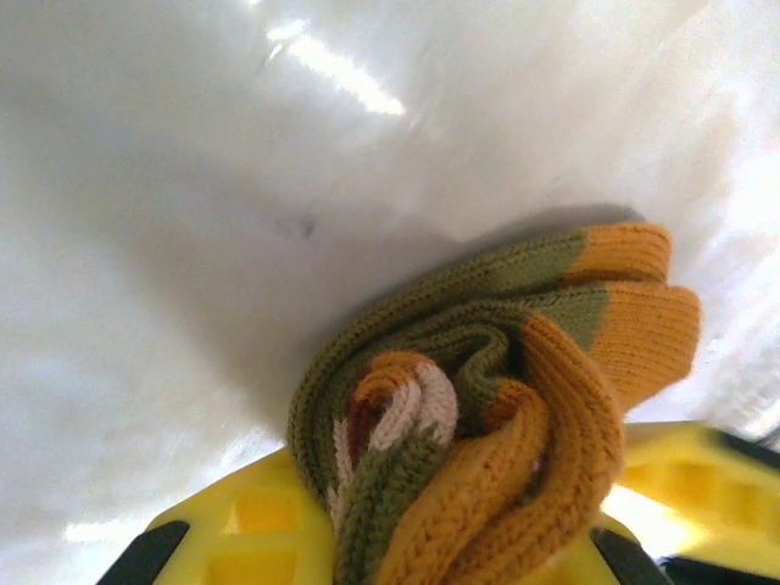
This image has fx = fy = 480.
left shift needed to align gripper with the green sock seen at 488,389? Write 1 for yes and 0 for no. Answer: 0
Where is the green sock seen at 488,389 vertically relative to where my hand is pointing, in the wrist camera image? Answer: up 2.6cm
